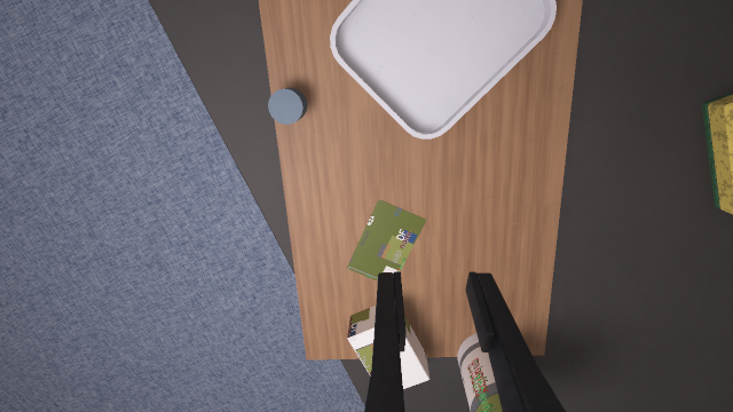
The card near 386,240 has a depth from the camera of 0.42 m.
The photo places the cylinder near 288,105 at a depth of 0.35 m.
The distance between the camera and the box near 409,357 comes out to 0.41 m.
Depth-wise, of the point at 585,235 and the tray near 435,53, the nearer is the tray near 435,53.
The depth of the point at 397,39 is 0.35 m.
